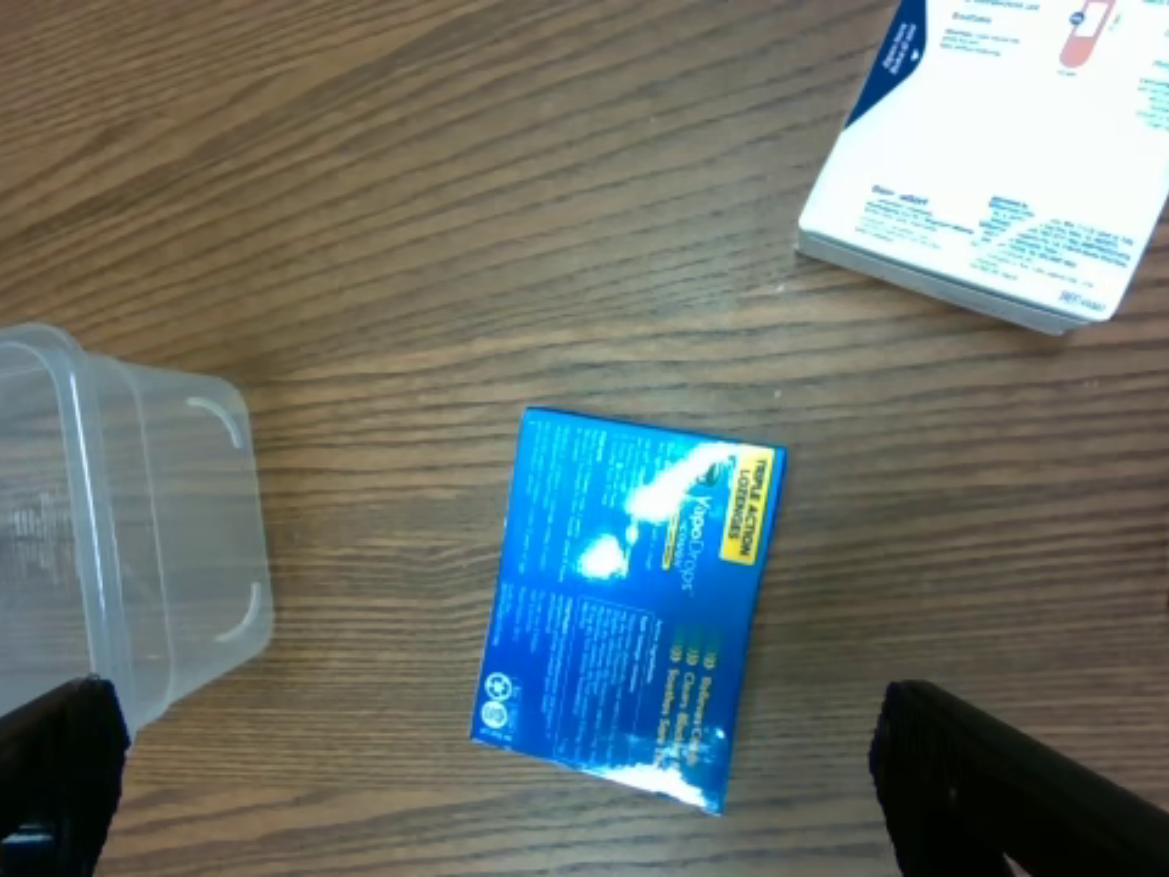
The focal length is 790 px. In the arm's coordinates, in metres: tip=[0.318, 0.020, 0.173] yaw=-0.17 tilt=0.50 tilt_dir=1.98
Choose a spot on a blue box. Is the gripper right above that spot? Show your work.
Blue box: pixel (644, 503)
Going straight down, the gripper lands at: (632, 542)
Offset right in the picture ≈ 0.004 m
Offset up in the picture ≈ 0.012 m
Picture right, in the arm's axes = (cos(yaw), sin(yaw)) = (cos(-0.17), sin(-0.17)) = (0.986, -0.169)
Picture up, in the arm's axes = (-sin(yaw), cos(yaw)) = (0.169, 0.986)
Move = offset right × picture right + offset up × picture up = 0.004 × (0.986, -0.169) + 0.012 × (0.169, 0.986) = (0.006, 0.011) m
Target = tip + move = (0.318, 0.020) + (0.006, 0.011) = (0.324, 0.031) m
Distance to move = √(0.006² + 0.011²) = 0.013 m
Lined up (within 0.02 m)? 0.013 < 0.02, so yes
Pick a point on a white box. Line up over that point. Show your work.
White box: pixel (1011, 147)
Going straight down, the gripper lands at: (632, 542)
Offset right in the picture ≈ 0.097 m
Offset up in the picture ≈ 0.108 m
Picture right, in the arm's axes = (cos(yaw), sin(yaw)) = (cos(-0.17), sin(-0.17)) = (0.986, -0.169)
Picture up, in the arm's axes = (-sin(yaw), cos(yaw)) = (0.169, 0.986)
Move = offset right × picture right + offset up × picture up = 0.097 × (0.986, -0.169) + 0.108 × (0.169, 0.986) = (0.114, 0.090) m
Target = tip + move = (0.318, 0.020) + (0.114, 0.090) = (0.432, 0.110) m
Distance to move = √(0.114² + 0.090²) = 0.145 m
Lined up before moving (within 0.02 m)? 0.145 ≥ 0.02, so no
